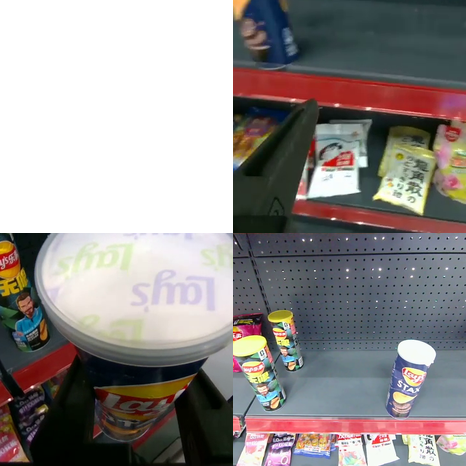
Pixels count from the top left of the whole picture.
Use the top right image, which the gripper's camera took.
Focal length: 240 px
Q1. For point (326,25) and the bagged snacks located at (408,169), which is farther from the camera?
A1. the bagged snacks located at (408,169)

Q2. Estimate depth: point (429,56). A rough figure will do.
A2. about 13 inches

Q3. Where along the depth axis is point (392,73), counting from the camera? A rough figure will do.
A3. about 12 inches

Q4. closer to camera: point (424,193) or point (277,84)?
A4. point (277,84)

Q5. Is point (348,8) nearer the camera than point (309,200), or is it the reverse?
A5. point (348,8)

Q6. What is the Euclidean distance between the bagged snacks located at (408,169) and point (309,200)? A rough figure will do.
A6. about 11 inches

